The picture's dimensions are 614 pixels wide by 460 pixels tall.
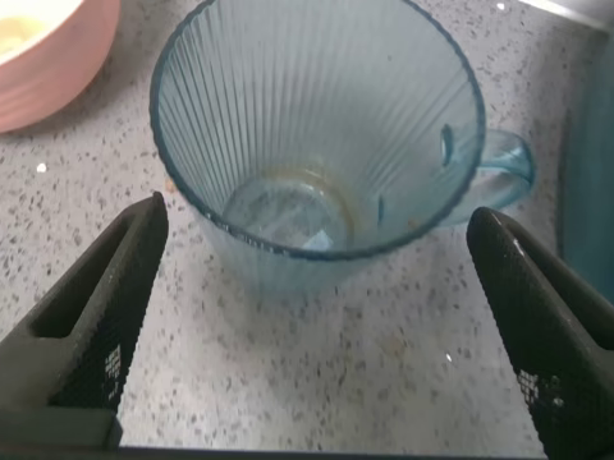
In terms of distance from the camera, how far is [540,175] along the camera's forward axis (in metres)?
0.236

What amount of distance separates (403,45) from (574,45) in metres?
0.212

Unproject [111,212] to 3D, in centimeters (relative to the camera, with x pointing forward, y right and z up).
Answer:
(19.7, -9.5, 0.8)

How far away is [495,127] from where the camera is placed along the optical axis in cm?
24.4

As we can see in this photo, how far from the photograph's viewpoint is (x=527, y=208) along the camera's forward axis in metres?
0.227

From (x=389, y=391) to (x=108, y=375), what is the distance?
0.138 meters

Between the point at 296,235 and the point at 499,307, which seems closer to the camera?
the point at 499,307

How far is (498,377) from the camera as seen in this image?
0.196 m

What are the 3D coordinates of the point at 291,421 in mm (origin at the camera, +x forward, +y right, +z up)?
(178, -7, -83)

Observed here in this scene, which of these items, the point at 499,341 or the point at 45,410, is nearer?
the point at 45,410

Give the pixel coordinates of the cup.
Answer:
(317, 141)

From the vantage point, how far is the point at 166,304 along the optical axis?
18.7 cm

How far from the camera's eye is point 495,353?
0.655ft

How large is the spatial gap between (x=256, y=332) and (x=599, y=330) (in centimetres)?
13.4

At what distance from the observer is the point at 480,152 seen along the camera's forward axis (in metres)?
0.106

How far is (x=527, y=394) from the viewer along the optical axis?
0.309ft

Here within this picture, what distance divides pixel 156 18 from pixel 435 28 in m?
0.186

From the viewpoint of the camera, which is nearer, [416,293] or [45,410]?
[45,410]
